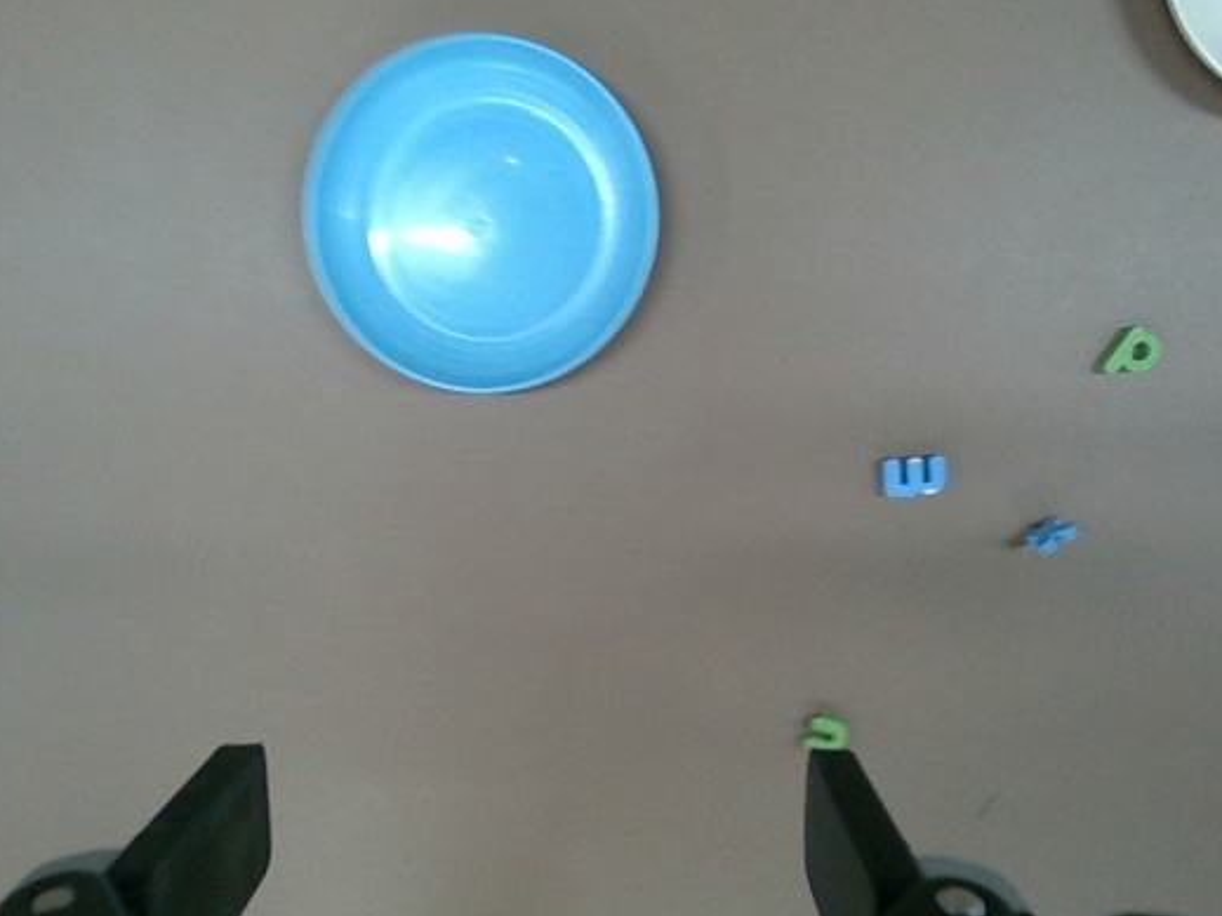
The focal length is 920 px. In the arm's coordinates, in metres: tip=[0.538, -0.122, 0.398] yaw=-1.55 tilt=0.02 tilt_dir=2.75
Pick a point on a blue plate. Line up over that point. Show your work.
Blue plate: pixel (479, 184)
Spot straight below the gripper: (584, 483)
Offset right in the picture ≈ -0.058 m
Offset up in the picture ≈ 0.179 m
Picture right, in the arm's axes = (cos(yaw), sin(yaw)) = (cos(-1.55), sin(-1.55)) = (0.021, -1.000)
Picture up, in the arm's axes = (-sin(yaw), cos(yaw)) = (1.000, 0.021)
Move = offset right × picture right + offset up × picture up = -0.058 × (0.021, -1.000) + 0.179 × (1.000, 0.021) = (0.178, 0.062) m
Goal = tip + move = (0.538, -0.122) + (0.178, 0.062) = (0.716, -0.060) m
Distance to move = √(0.178² + 0.062²) = 0.188 m
Lined up to begin with (within 0.02 m)? 0.188 ≥ 0.02, so no
